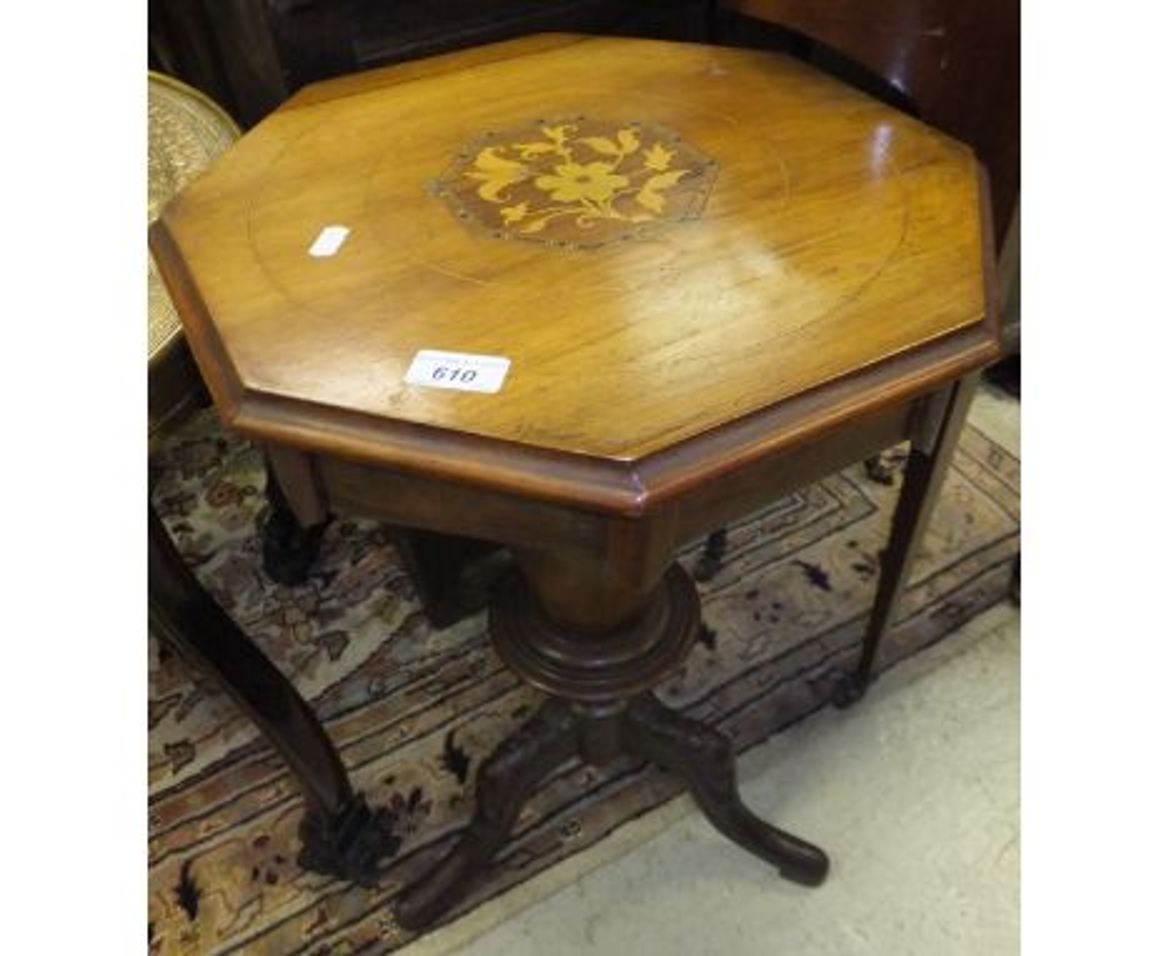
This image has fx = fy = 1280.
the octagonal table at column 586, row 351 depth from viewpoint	582mm
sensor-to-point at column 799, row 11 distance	811mm
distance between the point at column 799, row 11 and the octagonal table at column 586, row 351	357mm
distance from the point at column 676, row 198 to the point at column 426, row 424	205mm
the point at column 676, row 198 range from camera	670mm
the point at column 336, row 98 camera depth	772mm
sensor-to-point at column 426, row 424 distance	554mm
